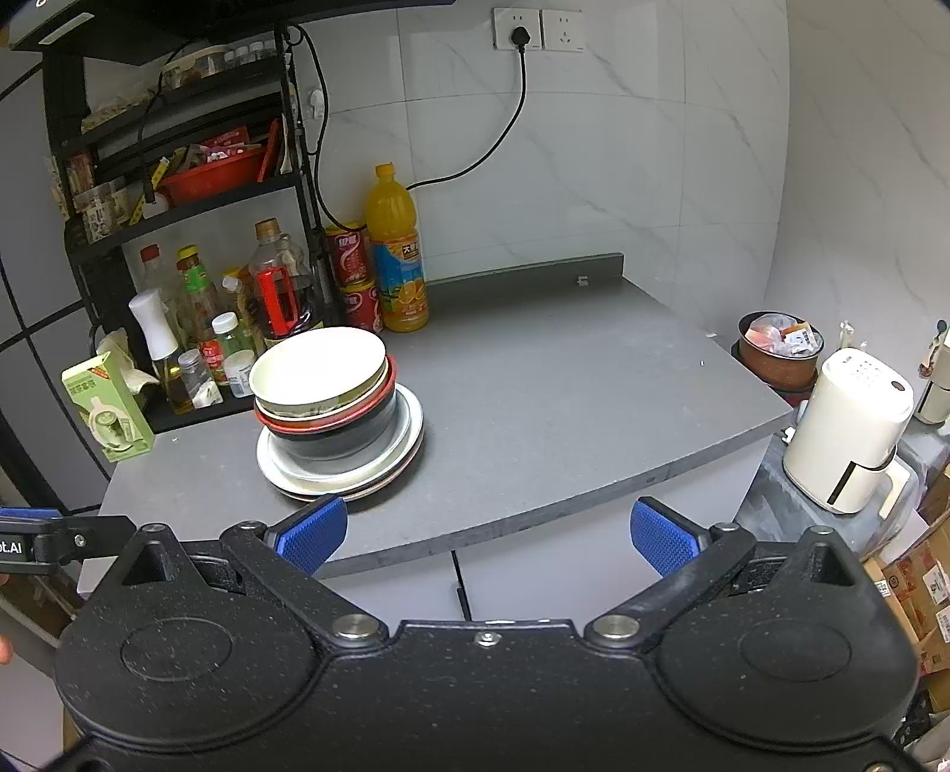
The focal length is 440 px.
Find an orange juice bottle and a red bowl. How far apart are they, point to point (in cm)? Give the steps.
Orange juice bottle: pixel (390, 210), depth ≈ 62.2 cm
Red bowl: pixel (222, 175), depth ≈ 45.2 cm
Offset across the image ≈ 20.3 cm
Depth offset = 62.2 - 45.2 = 17.0 cm
Distance = √(offset across the image² + depth offset²) = √(20.3² + 17.0²) = 26.5 cm
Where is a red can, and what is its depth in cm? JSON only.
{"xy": [348, 247], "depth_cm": 65.6}
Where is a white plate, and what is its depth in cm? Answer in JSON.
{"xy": [318, 366], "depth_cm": 48.4}
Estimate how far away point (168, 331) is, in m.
0.525
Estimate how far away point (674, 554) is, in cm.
10.0
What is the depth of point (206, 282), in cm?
54.1
